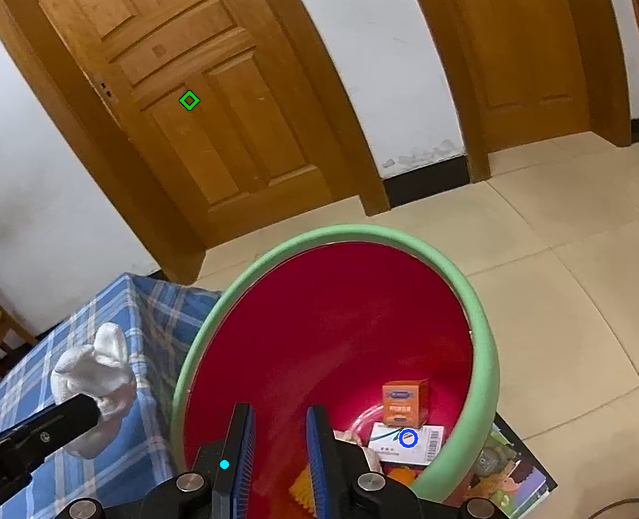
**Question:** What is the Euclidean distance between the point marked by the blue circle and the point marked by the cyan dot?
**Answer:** 0.34 m

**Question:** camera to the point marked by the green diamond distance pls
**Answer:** 1.27 m

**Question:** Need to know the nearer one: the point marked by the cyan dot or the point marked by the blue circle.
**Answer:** the point marked by the cyan dot

